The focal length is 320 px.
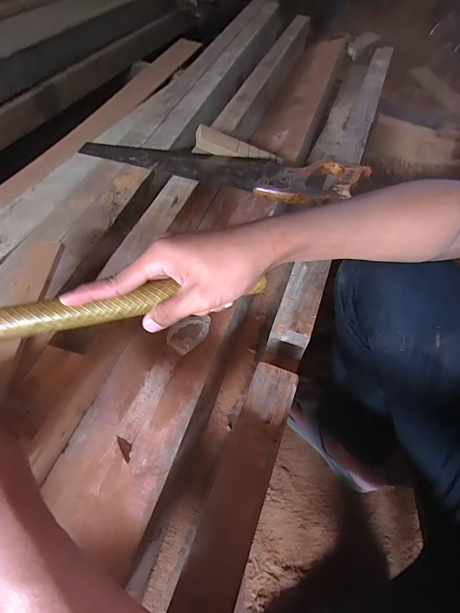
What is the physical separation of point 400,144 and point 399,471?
104.2cm

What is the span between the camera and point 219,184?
1.805ft

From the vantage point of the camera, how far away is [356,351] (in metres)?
0.477

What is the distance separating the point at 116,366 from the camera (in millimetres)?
449

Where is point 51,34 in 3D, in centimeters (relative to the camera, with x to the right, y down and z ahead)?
(-68.3, -104.0, 122.3)

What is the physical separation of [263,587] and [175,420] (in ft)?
1.419

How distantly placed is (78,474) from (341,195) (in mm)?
536

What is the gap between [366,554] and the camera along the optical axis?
2.022ft

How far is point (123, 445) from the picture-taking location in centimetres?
37.7

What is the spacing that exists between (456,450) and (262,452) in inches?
9.91

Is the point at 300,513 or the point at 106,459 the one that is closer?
the point at 106,459

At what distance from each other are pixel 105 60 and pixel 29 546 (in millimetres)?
1689

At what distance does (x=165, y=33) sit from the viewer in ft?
3.992

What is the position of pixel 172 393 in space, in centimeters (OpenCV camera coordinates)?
(-7.3, 11.0, 40.5)

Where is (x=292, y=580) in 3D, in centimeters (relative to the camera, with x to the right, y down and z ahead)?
(11.4, 49.7, 58.2)

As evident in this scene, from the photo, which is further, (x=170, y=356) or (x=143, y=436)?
(x=170, y=356)

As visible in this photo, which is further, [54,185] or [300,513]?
[54,185]

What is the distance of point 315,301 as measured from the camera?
0.427 metres

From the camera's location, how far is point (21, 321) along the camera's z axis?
258 millimetres

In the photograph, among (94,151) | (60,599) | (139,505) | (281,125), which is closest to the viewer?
(60,599)

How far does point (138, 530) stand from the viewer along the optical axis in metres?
0.315

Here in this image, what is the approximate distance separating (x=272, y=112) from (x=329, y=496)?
3.155ft

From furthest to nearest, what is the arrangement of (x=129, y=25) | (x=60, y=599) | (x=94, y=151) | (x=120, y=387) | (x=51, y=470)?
(x=129, y=25), (x=94, y=151), (x=120, y=387), (x=51, y=470), (x=60, y=599)
